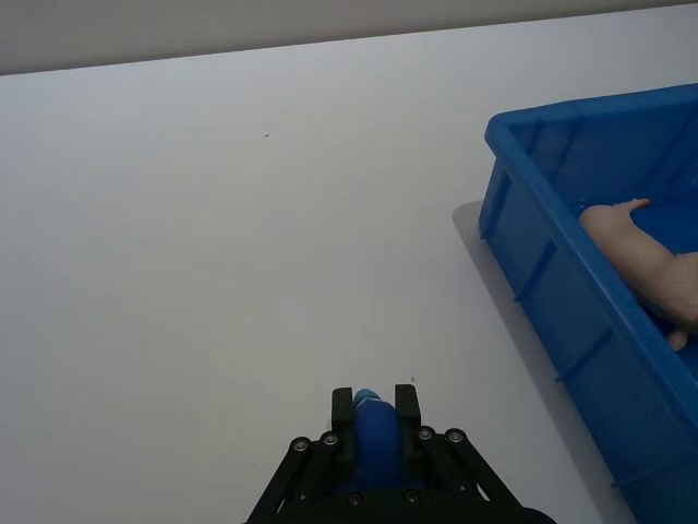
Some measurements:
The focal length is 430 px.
Work out how far the box seen at (x=556, y=296) is from the camera's viewpoint. Answer: 18.9 cm
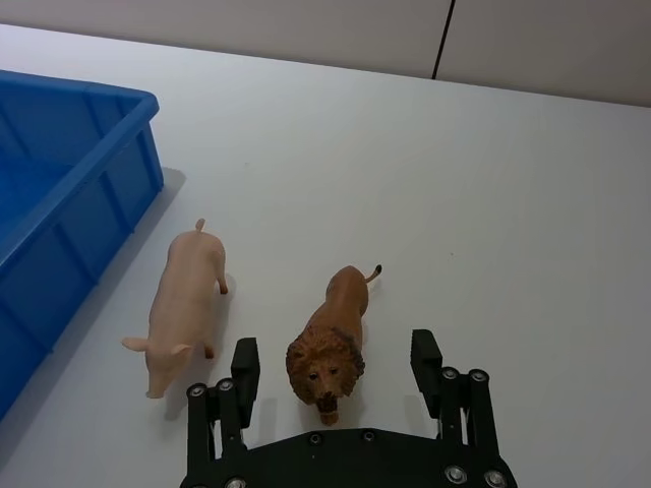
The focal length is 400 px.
Work out how far the pink doll seen at (x=182, y=311) is from the camera's viewpoint. Answer: 19.3 cm
